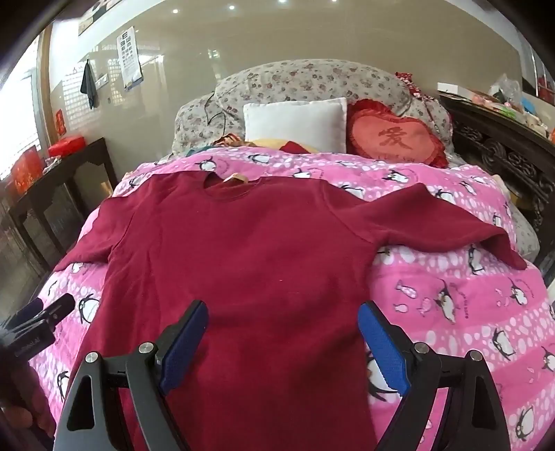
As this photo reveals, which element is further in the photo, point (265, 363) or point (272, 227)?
point (272, 227)

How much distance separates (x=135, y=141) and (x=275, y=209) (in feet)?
5.172

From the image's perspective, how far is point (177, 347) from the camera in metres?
0.072

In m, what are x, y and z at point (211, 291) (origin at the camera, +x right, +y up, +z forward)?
(-0.074, -0.049, 0.222)

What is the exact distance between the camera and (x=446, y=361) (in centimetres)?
5.7

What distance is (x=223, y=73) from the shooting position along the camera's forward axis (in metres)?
0.876

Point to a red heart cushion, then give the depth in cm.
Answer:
(392, 139), 62.9 cm

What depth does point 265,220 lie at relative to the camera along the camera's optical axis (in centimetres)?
27.6

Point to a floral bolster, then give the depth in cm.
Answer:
(312, 80), 68.3 cm

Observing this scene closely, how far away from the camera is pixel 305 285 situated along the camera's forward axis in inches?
8.01

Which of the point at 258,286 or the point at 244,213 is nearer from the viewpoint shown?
the point at 258,286

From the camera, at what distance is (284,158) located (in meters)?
0.460

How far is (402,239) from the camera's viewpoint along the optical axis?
20.1 centimetres

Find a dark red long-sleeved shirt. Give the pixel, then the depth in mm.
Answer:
(250,250), 249 mm

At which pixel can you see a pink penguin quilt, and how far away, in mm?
(451, 312), 171 mm

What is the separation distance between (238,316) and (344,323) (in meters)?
0.099

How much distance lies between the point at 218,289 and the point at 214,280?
0.048 feet

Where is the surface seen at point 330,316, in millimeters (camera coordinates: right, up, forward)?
(45, -62, 179)

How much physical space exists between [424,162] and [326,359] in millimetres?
742

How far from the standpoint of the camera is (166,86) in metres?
0.924

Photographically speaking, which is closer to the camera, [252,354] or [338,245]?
[252,354]

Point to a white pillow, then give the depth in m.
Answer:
[295,125], 0.678 m
